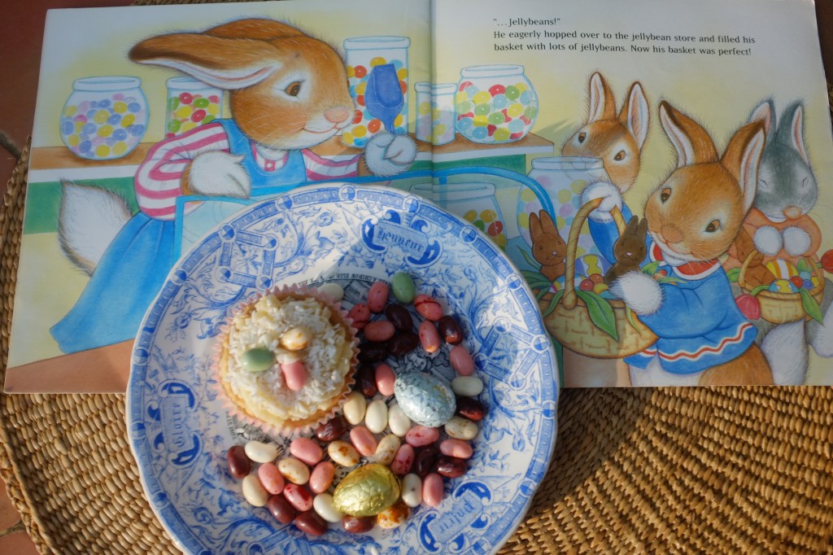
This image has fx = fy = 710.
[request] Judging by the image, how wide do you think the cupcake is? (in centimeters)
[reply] Around 7 cm.
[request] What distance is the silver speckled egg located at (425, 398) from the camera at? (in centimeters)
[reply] Around 36 cm.
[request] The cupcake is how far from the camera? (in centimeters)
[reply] Around 35 cm.
